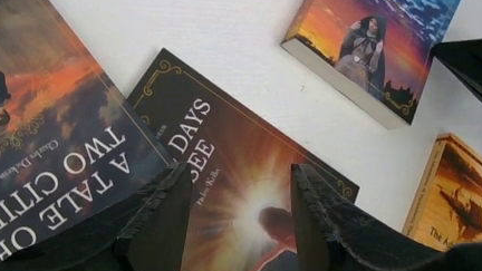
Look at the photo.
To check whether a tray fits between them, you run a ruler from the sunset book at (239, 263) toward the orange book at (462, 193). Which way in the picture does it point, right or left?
right
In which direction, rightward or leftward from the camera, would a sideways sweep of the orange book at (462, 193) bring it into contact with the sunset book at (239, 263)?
leftward
